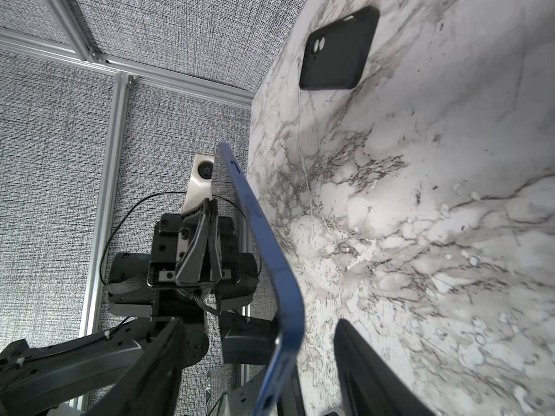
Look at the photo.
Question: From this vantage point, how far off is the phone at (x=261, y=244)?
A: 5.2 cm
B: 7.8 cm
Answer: B

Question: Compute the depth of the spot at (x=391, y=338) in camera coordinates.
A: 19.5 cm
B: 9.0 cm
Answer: A

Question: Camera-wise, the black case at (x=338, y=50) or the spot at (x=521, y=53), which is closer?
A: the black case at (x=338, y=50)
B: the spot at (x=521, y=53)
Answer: B

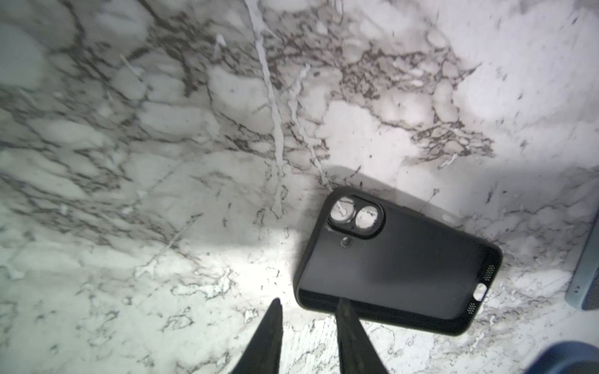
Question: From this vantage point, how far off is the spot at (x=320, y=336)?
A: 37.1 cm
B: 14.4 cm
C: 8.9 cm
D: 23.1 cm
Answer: B

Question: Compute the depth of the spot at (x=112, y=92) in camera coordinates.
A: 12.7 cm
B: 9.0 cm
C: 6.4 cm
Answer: B

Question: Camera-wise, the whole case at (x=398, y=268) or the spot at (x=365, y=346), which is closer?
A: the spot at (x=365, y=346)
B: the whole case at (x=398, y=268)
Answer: A

